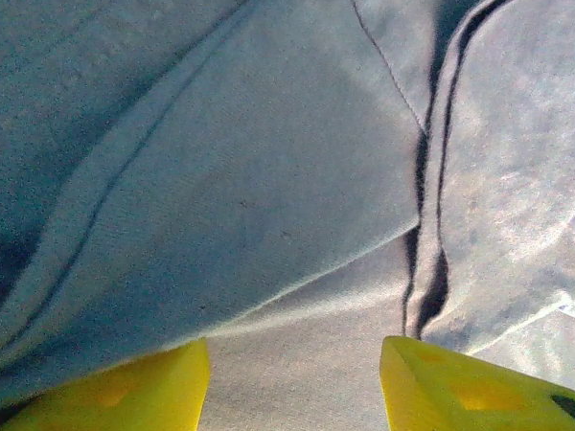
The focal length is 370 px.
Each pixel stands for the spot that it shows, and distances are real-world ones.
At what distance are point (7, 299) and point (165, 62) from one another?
0.176 feet

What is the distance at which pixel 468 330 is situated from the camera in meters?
0.151

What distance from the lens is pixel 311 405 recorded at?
0.390ft

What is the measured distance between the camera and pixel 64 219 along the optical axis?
70 millimetres

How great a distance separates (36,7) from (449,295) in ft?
0.467

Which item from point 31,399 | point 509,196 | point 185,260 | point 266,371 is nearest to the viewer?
point 31,399

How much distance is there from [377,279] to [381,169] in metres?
0.036

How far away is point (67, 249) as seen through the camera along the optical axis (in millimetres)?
72

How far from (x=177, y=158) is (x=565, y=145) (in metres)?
0.156

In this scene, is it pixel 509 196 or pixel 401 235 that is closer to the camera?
pixel 401 235

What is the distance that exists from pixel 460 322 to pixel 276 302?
8.9cm

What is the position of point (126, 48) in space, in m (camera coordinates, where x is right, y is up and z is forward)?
(-0.030, 0.031, 0.069)

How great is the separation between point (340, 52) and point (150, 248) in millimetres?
65

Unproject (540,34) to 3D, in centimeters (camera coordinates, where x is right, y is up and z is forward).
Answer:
(8.9, 6.4, 13.0)

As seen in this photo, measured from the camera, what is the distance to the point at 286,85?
87 mm

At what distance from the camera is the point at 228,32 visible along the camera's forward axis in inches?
3.05

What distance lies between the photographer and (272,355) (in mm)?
105

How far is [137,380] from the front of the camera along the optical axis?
2.70 inches

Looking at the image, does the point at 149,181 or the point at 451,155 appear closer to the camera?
the point at 149,181

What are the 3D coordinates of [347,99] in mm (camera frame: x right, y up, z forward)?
(16, 30, 97)

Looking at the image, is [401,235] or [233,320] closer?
[233,320]

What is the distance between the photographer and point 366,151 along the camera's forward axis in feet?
0.344

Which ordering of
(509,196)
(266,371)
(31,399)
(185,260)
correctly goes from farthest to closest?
1. (509,196)
2. (266,371)
3. (185,260)
4. (31,399)
